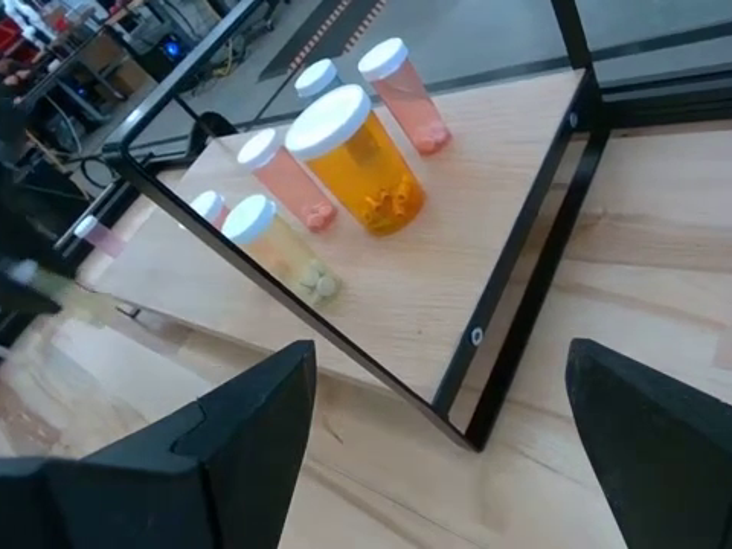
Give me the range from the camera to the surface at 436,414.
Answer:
18.2 centimetres
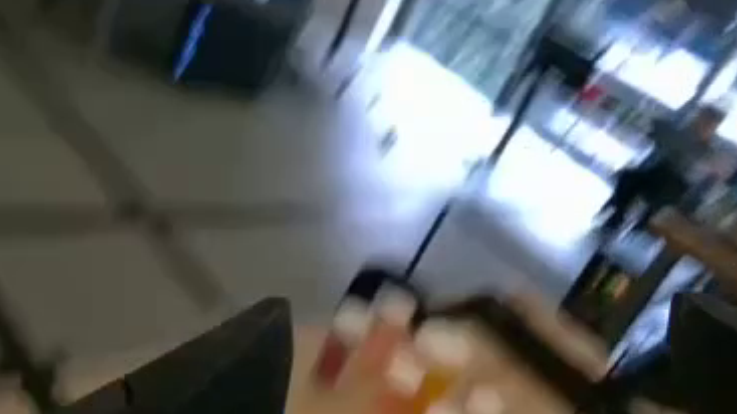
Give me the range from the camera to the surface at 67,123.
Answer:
257.8 centimetres
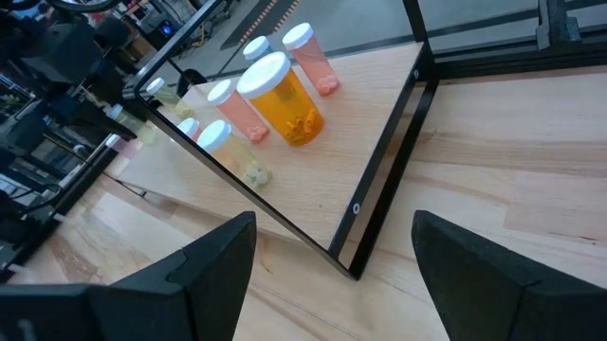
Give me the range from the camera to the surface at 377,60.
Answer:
27.6 centimetres
